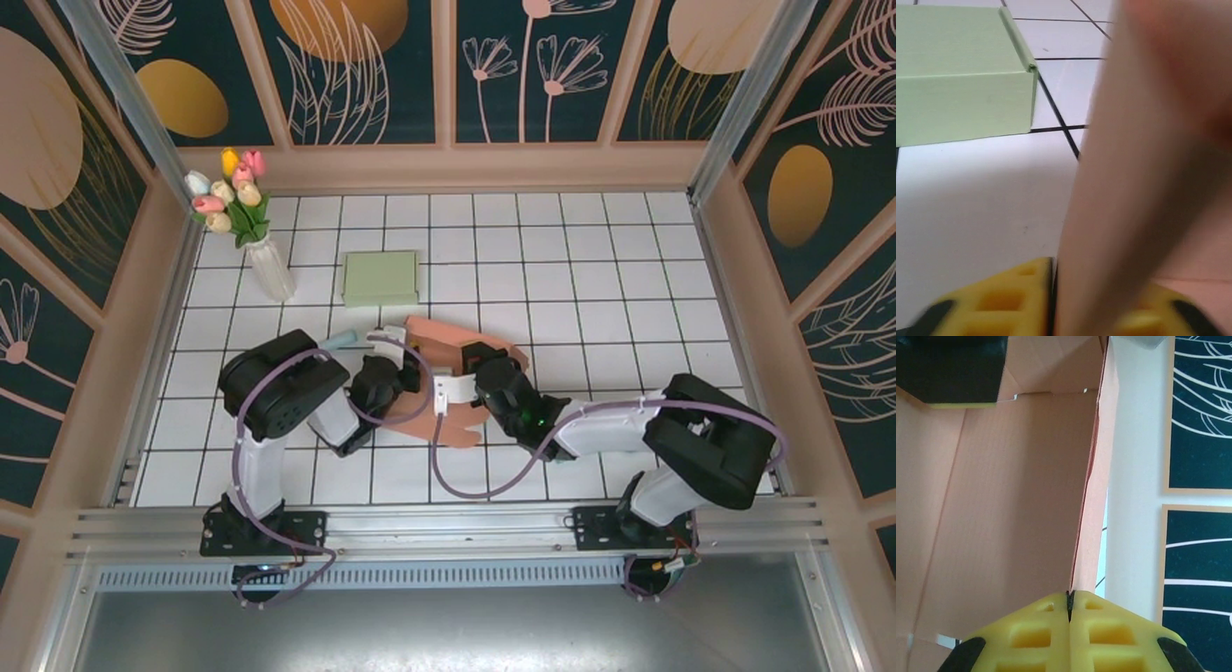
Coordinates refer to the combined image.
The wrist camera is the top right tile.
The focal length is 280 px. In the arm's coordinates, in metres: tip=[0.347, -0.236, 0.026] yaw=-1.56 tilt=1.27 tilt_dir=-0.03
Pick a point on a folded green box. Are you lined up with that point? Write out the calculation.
Folded green box: pixel (929, 84)
Spot straight below the gripper: (1055, 295)
Error right in the picture ≈ -0.068 m
Error up in the picture ≈ 0.081 m
Picture right, in the arm's axes = (cos(yaw), sin(yaw)) = (cos(-1.56), sin(-1.56)) = (0.011, -1.000)
Picture up, in the arm's axes = (-sin(yaw), cos(yaw)) = (1.000, 0.011)
Move = error right * picture right + error up * picture up = -0.068 * (0.011, -1.000) + 0.081 * (1.000, 0.011) = (0.080, 0.069) m
Goal = tip + move = (0.347, -0.236) + (0.080, 0.069) = (0.427, -0.167) m
Length of the move = sqrt(0.080^2 + 0.069^2) = 0.106 m
Lined up (within 0.02 m)? 0.106 >= 0.02, so no
